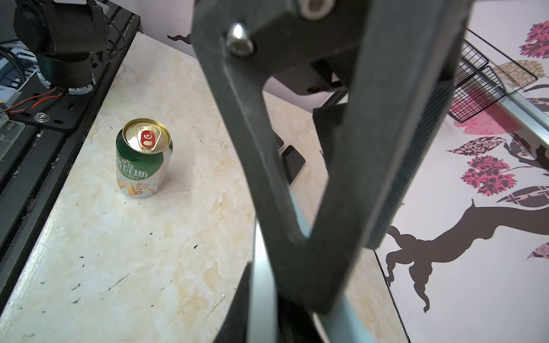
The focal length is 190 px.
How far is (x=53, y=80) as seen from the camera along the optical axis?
11.90 inches

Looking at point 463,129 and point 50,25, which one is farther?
point 463,129

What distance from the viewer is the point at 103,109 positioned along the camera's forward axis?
0.354 meters

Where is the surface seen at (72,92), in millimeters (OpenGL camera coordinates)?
(-329, 114, -324)

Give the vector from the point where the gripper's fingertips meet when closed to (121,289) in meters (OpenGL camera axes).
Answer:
(-0.189, -0.100, -0.153)

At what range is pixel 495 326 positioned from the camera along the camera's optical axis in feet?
1.310

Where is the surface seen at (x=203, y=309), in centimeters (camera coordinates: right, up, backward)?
(-9.5, -19.9, -28.3)

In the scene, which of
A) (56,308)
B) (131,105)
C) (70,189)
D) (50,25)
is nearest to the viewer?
(56,308)

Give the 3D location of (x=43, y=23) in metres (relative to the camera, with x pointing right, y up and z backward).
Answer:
(-0.272, 0.160, -0.233)

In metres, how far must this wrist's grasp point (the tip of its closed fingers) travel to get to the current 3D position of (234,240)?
0.285

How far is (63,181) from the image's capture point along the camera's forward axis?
10.91 inches

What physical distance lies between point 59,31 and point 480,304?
872 mm

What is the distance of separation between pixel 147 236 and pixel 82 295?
0.280 ft

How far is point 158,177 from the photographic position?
0.926 feet

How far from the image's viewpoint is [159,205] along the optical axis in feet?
1.060

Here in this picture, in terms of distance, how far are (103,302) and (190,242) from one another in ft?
0.383

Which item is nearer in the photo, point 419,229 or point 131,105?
point 131,105

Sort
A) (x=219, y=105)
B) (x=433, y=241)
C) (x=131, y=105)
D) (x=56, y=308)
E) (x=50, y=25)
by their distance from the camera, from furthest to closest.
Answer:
(x=433, y=241), (x=131, y=105), (x=50, y=25), (x=56, y=308), (x=219, y=105)

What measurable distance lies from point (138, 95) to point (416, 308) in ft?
2.725

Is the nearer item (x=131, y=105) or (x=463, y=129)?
(x=131, y=105)

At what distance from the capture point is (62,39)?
24.9 centimetres

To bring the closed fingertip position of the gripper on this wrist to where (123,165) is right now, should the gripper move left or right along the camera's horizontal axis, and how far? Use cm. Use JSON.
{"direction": "left", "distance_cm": 18.8}

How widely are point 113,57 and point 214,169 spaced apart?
1.040ft

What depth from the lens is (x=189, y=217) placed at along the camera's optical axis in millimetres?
339

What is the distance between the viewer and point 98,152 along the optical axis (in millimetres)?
314

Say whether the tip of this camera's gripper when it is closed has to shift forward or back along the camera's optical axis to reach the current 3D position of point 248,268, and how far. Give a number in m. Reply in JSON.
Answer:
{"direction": "back", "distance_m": 0.029}

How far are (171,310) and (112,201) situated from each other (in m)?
0.172
